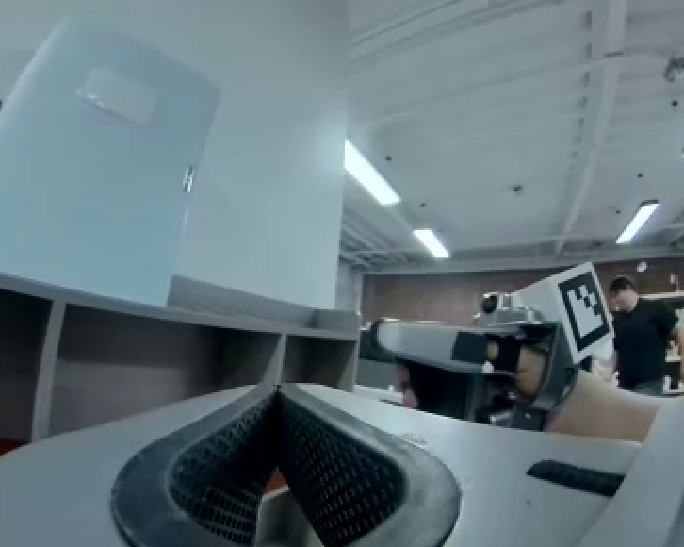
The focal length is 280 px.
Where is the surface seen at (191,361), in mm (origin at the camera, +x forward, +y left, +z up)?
(428, 246, -155)

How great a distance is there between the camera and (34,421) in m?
0.150

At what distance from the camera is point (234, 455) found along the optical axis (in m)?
0.080

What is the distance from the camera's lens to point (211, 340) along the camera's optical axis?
465 millimetres

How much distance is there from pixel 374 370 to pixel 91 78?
276.4 centimetres

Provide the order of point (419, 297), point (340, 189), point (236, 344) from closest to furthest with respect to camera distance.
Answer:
point (236, 344)
point (340, 189)
point (419, 297)

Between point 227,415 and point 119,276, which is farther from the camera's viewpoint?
point 119,276

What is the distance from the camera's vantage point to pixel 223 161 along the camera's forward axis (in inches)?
19.07

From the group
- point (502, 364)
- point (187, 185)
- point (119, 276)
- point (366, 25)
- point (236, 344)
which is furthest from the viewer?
point (366, 25)

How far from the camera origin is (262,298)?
0.573m

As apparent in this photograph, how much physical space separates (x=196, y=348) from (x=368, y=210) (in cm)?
353.6

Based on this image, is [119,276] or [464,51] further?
[464,51]

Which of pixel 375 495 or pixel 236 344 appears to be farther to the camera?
pixel 236 344

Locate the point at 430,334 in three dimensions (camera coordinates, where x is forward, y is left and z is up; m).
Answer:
(0.192, -0.059, -0.040)

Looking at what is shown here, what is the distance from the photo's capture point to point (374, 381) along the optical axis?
263.4 cm

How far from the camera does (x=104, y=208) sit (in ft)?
0.735

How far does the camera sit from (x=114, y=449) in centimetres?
5.4

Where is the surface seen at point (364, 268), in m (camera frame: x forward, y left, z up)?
(5.414, -0.424, 0.085)

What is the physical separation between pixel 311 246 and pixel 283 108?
0.366m

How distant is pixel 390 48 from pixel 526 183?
7.454 ft

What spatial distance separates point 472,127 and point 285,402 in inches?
103.15

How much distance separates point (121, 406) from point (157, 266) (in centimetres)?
24.2

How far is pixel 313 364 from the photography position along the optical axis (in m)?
0.686
